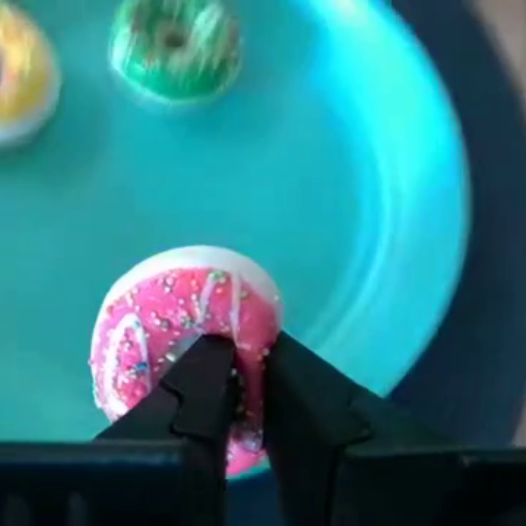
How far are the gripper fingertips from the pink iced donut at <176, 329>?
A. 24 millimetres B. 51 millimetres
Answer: A.
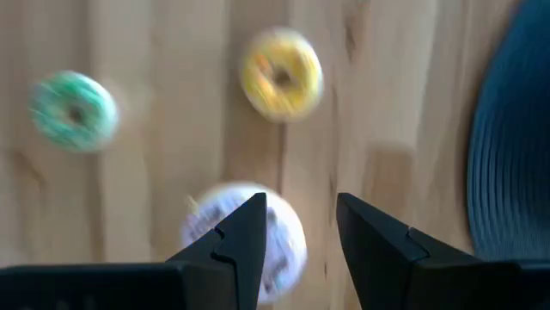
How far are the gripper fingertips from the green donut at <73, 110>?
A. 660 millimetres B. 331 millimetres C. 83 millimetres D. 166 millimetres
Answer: D.
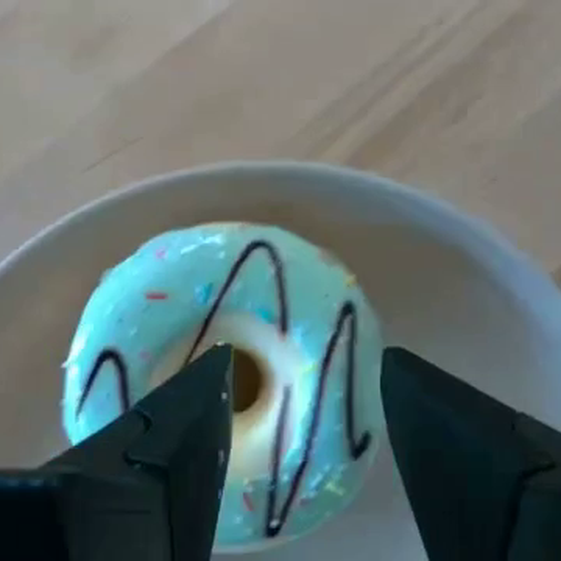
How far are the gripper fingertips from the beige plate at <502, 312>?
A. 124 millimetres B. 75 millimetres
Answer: B.
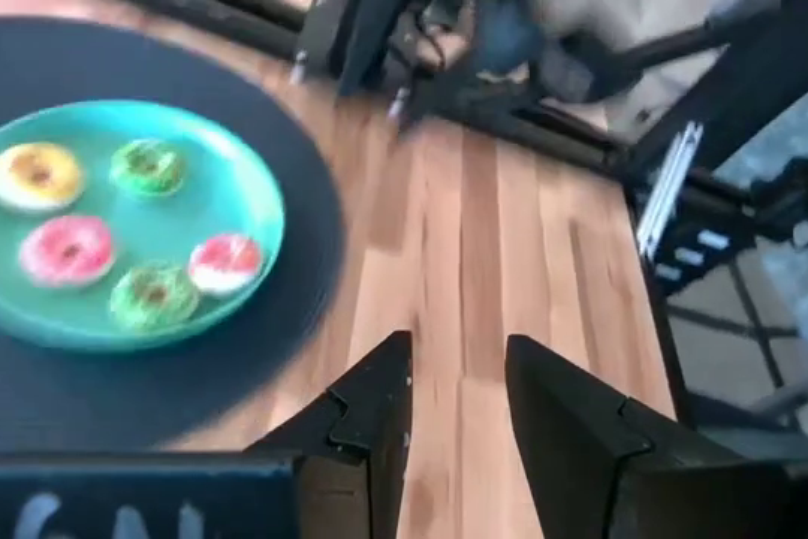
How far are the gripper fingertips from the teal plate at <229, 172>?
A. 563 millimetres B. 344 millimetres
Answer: B.
